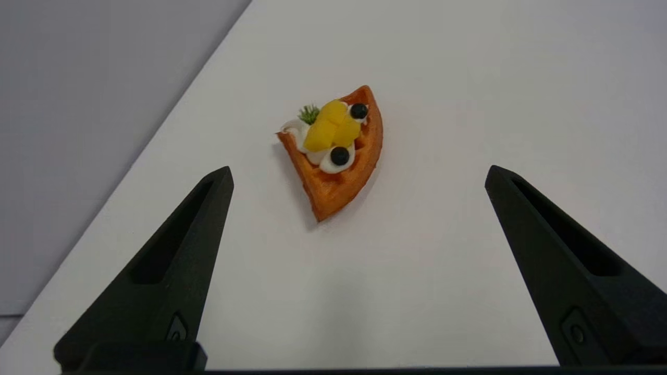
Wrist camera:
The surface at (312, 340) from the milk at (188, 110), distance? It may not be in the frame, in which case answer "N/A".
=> N/A
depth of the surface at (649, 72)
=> 27.5 centimetres.
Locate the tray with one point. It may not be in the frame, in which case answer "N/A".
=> N/A
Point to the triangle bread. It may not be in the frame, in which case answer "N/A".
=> (336, 151)
